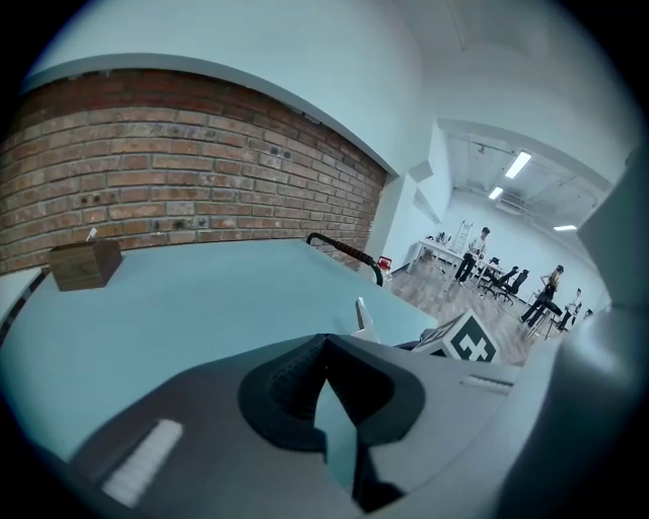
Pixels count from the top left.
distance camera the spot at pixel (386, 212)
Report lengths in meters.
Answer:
approximately 1.36 m
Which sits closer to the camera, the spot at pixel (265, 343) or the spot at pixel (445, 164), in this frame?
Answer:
the spot at pixel (265, 343)
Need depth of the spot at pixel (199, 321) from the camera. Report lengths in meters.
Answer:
approximately 0.24 m
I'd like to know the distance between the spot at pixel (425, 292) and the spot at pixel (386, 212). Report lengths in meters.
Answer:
approximately 1.83 m
